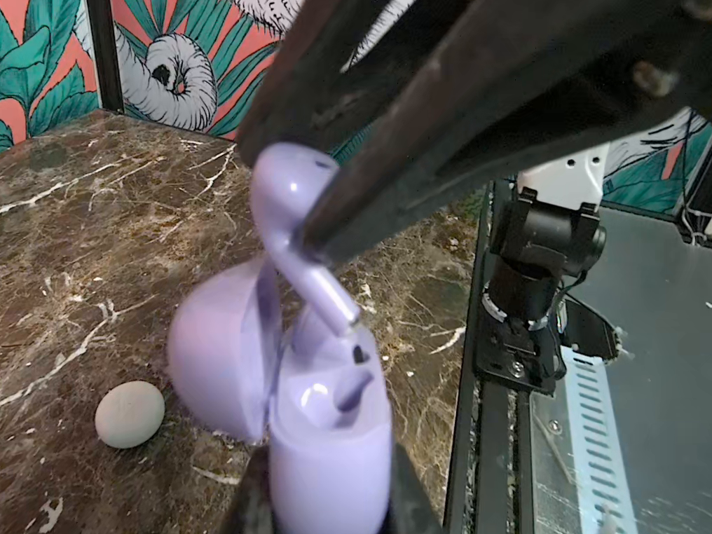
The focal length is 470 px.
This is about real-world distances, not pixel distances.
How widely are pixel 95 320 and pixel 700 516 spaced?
526 millimetres

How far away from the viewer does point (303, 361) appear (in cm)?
8.6

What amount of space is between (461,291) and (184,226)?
1.144 ft

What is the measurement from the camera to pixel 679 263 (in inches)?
25.50

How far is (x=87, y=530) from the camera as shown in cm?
32.4

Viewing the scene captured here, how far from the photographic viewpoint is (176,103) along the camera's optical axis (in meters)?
0.878

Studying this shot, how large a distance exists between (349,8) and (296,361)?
5.6 centimetres

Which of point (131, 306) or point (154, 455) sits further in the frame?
point (131, 306)

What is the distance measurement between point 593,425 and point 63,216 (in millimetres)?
618

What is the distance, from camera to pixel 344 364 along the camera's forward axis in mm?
86

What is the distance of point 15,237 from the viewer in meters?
0.533

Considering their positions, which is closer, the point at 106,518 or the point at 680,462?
the point at 106,518

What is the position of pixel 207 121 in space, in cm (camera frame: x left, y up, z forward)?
(29.3, 27.0, 88.4)

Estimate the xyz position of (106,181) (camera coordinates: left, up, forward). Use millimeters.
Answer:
(358, 116, 646)

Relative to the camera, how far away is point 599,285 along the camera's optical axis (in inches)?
23.32

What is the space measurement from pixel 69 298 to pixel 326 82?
492 mm

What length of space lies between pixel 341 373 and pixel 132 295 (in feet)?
1.522

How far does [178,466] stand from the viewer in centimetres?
36.5

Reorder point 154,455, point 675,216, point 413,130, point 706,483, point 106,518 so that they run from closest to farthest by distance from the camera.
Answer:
point 413,130
point 106,518
point 154,455
point 706,483
point 675,216

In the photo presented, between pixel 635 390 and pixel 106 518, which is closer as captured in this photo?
pixel 106 518

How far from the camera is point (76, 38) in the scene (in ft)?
2.650

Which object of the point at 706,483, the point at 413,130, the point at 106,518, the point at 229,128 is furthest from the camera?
the point at 229,128

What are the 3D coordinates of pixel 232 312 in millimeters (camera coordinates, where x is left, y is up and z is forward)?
(20, -6, 76)
